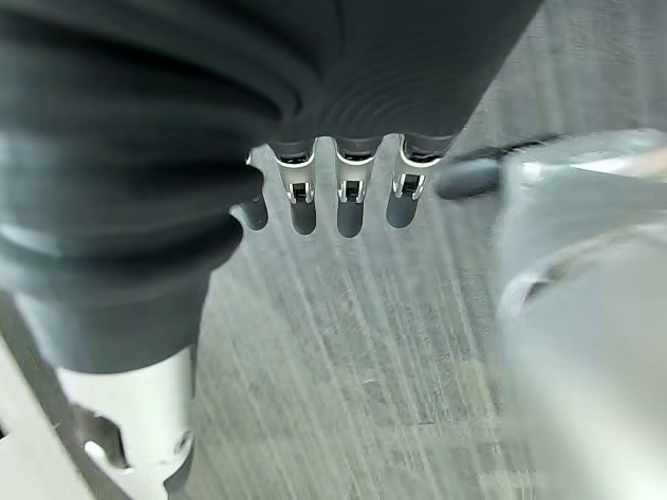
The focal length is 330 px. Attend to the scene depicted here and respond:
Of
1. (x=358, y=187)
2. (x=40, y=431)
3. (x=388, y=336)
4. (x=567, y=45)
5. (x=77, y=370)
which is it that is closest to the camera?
(x=77, y=370)

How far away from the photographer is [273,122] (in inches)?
3.06

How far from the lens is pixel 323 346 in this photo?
0.76 m

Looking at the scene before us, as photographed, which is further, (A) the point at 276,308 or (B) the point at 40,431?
(B) the point at 40,431

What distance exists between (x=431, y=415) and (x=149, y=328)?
0.80 metres

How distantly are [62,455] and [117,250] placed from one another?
5.287ft

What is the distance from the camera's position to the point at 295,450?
866 millimetres

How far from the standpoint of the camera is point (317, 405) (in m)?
0.81

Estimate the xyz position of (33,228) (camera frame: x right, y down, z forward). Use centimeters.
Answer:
(-4.2, -0.3, 4.5)

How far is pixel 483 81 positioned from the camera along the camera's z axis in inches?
3.35

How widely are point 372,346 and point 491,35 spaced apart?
0.70 meters

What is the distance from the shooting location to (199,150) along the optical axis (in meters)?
0.06

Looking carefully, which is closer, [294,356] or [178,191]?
[178,191]

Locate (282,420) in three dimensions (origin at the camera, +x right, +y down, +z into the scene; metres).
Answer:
(-0.134, 0.449, 0.849)

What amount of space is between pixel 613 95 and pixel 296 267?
590 millimetres

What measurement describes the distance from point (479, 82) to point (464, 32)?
0.075ft

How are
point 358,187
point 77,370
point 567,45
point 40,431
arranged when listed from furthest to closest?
1. point 40,431
2. point 567,45
3. point 358,187
4. point 77,370

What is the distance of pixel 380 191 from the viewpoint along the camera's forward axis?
63.2 cm

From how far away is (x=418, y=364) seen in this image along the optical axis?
704mm

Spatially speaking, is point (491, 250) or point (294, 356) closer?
point (491, 250)

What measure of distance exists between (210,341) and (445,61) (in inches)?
35.01

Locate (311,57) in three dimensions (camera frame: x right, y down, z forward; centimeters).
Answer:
(-0.4, -3.5, 6.3)

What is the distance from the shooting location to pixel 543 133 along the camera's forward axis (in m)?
0.54
